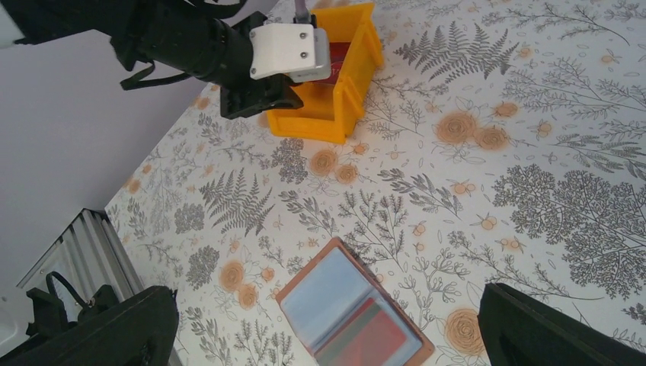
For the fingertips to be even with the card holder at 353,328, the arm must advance 16.5 cm.
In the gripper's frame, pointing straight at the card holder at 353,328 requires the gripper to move down.
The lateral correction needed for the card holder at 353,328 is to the right.
